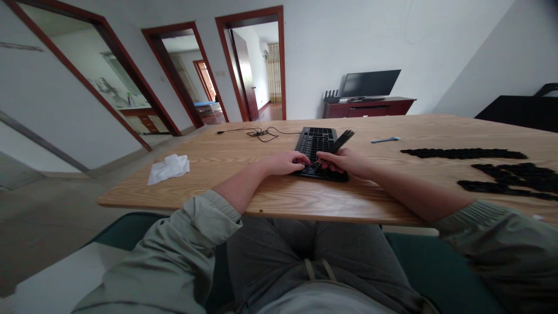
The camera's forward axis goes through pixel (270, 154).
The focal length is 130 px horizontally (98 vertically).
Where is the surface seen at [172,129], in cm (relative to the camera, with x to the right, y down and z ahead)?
(-190.7, -65.1, 262.5)

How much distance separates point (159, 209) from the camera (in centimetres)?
30.4

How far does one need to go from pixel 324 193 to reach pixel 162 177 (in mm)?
446

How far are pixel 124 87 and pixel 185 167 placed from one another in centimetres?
367.9

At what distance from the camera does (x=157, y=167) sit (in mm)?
442

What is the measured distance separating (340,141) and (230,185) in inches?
10.83

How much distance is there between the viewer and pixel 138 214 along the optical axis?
2.215 feet

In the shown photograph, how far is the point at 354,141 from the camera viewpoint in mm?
507

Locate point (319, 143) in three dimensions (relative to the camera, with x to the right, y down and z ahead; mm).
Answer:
(176, -54, 483)

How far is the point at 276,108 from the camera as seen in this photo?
5833mm

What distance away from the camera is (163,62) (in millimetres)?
2103

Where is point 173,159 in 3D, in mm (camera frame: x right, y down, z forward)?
(-335, 18, 467)

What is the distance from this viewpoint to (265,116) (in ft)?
16.366

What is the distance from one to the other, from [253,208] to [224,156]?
0.279 m

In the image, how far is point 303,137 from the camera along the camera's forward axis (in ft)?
1.731

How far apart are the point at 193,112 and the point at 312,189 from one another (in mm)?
3339

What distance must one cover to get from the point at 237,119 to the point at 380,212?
2792 mm

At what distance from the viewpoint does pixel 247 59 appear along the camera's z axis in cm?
245.9
